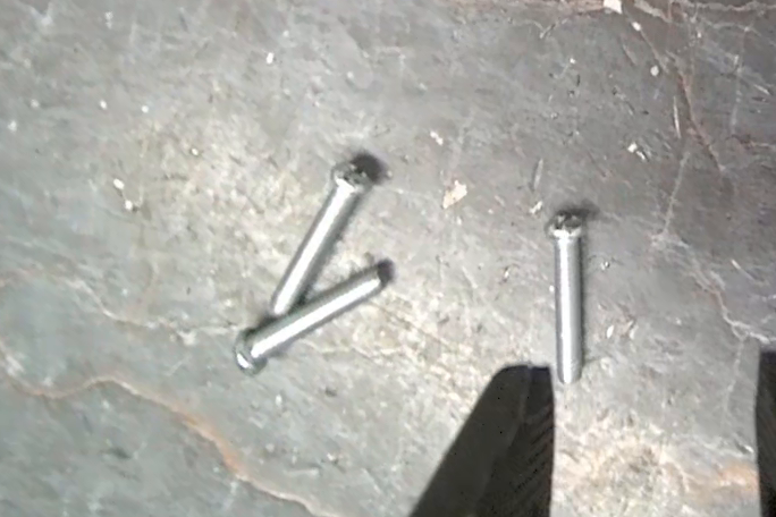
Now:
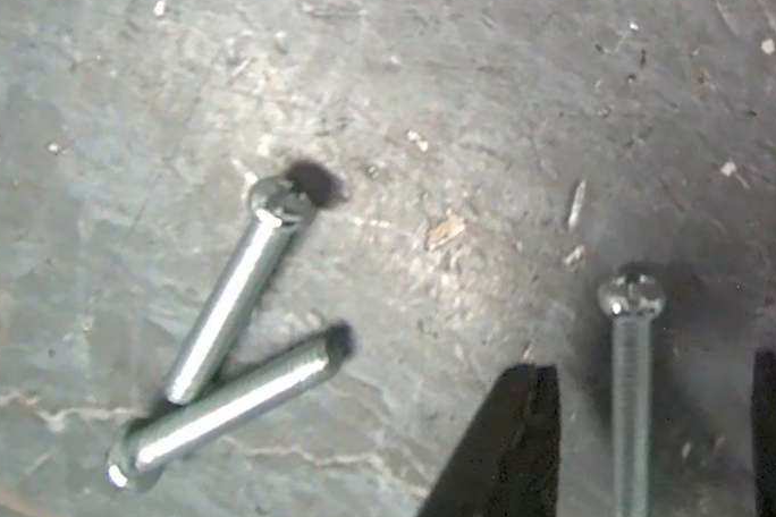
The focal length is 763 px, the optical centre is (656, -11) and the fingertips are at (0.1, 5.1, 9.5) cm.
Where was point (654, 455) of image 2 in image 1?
[585, 333]
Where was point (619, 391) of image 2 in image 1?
[564, 291]
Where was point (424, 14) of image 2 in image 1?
[441, 57]
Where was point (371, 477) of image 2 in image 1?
[404, 363]
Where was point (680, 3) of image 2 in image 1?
[600, 46]
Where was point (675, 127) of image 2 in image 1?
[599, 123]
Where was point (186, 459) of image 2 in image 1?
[279, 358]
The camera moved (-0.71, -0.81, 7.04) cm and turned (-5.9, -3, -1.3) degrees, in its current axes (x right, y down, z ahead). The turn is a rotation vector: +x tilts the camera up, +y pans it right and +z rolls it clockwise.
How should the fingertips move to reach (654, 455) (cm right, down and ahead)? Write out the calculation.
Match in image 1: (585, 333)
Lens distortion: small
Without the rotation = (585, 333) rotated by (5.9, 3, 1.3) degrees = (621, 240)
Disparity in y = 240 - 455 = -215 px
Pixels from centre = 240 - (-11) = 251 px
Depth = (focal length · move down - pixels from centre · move ahead) / disparity = (763 · (-0.81) - 251 · 7.04) / (-215) = (-618.03 - 1767.04) / (-215) = -2385.07 / (-215) = 11.1 cm
Right of the camera ≈ 0.0 cm
Down from the camera ≈ 6.3 cm
From the fingertips = (right, down, depth) - fingertips = (0.0, 6.3, 11.1) - (0.1, 5.1, 9.5) = (-0.1, 1.2, 1.6) cm
Between the fingers? no
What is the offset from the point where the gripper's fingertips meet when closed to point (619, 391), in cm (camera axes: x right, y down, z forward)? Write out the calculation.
Match in image 1: (564, 291)
Lens distortion: small
Without the rotation = (564, 291) rotated by (5.9, 3, 1.3) degrees = (601, 201)
Disparity in y = 201 - 391 = -190 px
Pixels from centre = 201 - (-11) = 212 px
Depth = (focal length · move down - pixels from centre · move ahead) / disparity = (763 · (-0.81) - 212 · 7.04) / (-190) = (-618.03 - 1492.48) / (-190) = -2110.51 / (-190) = 11.1 cm
Right of the camera ≈ -0.5 cm
Down from the camera ≈ 5.5 cm
From the fingertips = (right, down, depth) - fingertips = (-0.5, 5.5, 11.1) - (0.1, 5.1, 9.5) = (-0.6, 0.4, 1.6) cm
Between the fingers? maybe
